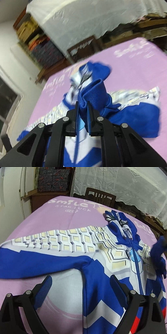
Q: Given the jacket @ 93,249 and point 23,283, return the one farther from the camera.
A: the jacket @ 93,249
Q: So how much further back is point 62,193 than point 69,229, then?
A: 62.4 centimeters
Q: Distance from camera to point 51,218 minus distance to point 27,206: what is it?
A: -61.5 centimeters
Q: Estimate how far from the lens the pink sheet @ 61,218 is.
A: 28.9 centimeters
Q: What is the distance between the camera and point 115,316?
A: 10.2 centimeters
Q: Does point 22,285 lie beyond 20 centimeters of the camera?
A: no
